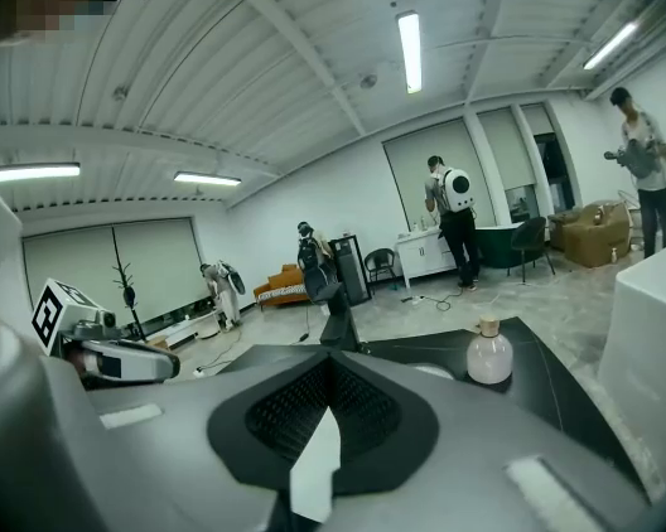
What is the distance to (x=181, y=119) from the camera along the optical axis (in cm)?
144.9

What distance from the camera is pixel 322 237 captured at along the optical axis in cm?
245.2

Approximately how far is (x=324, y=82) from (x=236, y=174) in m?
2.556

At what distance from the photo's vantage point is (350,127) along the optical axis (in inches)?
112.85

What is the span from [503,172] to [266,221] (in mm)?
4833

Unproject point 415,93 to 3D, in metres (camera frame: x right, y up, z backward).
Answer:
(1.252, 2.610, -2.149)

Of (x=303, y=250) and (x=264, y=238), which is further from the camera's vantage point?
(x=264, y=238)

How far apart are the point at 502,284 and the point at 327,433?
254.9cm

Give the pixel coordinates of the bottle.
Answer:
(488, 354)

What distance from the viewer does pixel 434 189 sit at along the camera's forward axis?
2.013 meters

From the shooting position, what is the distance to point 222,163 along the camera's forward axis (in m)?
2.443

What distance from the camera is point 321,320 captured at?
2.690 m

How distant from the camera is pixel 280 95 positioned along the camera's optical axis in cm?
171.4

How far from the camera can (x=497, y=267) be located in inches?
89.87

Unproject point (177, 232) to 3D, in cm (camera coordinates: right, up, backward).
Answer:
(-342.6, 71.3, -349.7)

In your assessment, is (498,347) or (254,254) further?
(254,254)

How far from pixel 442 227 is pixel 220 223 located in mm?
4739
